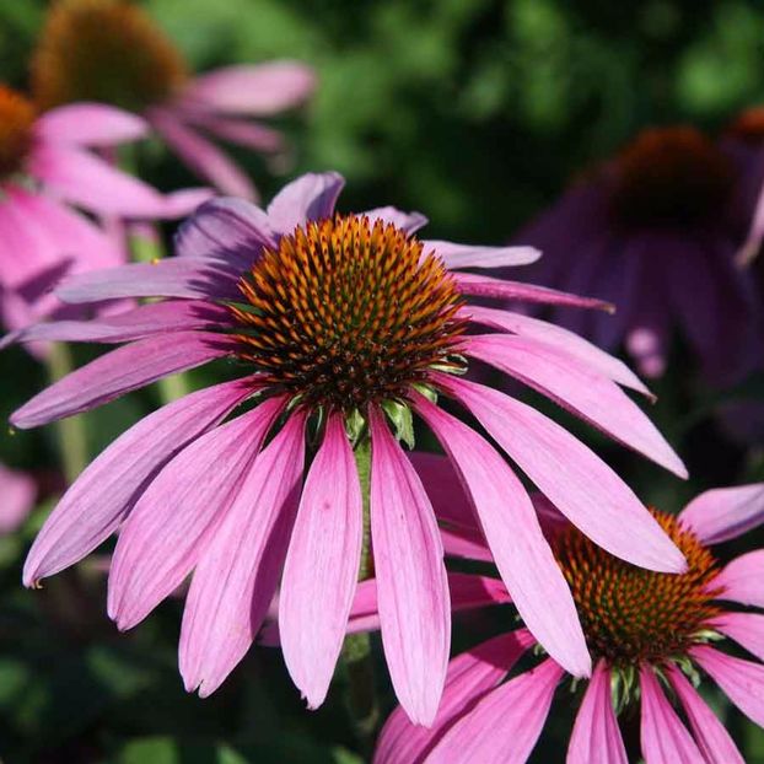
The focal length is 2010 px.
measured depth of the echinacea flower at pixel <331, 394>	0.29 metres.
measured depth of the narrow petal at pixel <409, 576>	0.26 metres.
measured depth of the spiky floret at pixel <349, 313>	0.30 metres.
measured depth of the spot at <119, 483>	0.27 metres.
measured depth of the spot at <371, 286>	0.30 metres.
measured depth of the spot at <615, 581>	0.30 metres.
